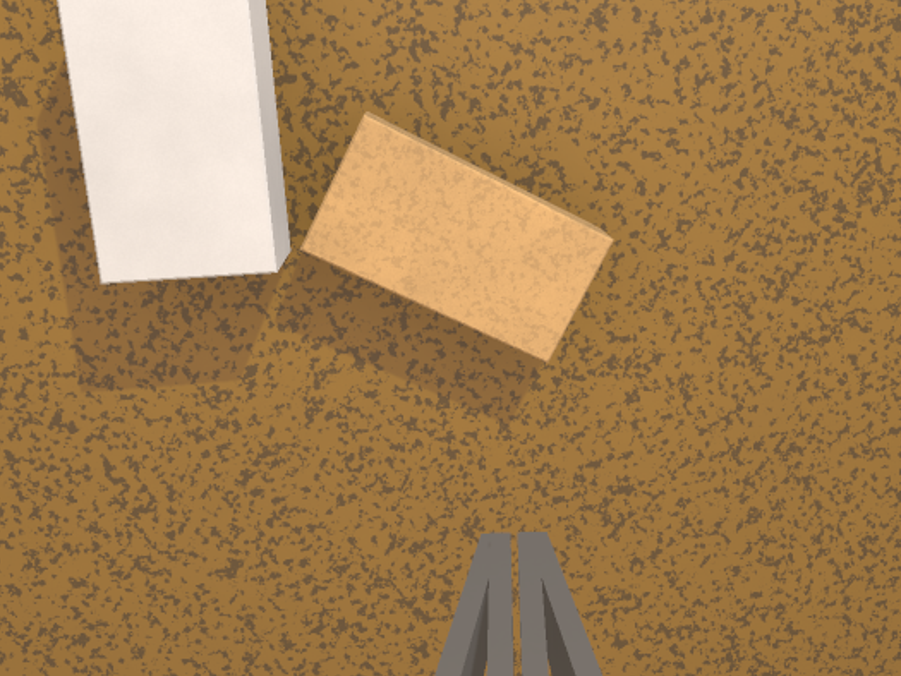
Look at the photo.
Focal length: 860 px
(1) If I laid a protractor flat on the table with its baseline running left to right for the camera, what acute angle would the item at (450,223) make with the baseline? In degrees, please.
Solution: 26°.
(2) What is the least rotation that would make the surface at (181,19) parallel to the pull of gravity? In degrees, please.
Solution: 90°.
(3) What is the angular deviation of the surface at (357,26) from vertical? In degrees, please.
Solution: 90°.
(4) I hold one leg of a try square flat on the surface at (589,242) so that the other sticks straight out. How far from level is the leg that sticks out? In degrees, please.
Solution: 89°.
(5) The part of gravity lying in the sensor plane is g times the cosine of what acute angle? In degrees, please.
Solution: 72°.
